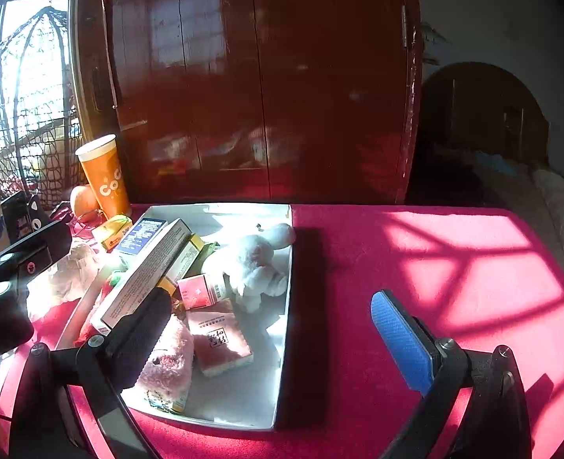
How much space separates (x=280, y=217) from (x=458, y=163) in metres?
1.40

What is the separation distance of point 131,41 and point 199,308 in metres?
0.46

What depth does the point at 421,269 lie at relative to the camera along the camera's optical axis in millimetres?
301

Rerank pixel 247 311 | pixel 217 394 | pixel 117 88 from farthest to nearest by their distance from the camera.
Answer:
pixel 117 88 > pixel 247 311 > pixel 217 394

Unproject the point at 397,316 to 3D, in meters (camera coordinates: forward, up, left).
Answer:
(0.084, -0.034, -0.046)

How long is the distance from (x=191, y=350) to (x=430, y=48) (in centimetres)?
208.1

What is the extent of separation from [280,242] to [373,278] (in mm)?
133

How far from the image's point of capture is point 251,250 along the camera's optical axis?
0.25 meters

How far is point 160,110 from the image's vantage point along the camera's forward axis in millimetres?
359

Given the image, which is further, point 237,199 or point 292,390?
point 237,199

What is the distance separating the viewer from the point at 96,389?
3.9 centimetres

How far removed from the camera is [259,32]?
0.914 feet

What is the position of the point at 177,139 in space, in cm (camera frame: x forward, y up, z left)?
(39.3, 16.6, 19.1)

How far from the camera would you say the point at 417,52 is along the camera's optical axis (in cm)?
26.5

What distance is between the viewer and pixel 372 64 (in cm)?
29.4

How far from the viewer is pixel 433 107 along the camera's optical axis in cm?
134.0

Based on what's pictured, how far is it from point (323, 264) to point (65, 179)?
0.97m

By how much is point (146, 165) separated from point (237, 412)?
458mm

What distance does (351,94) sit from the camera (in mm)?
329

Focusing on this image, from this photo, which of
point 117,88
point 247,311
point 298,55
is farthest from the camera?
point 117,88

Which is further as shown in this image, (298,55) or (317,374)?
(298,55)

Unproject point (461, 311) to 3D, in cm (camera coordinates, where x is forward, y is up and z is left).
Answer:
(23.5, -10.6, -23.2)

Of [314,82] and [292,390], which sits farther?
[314,82]
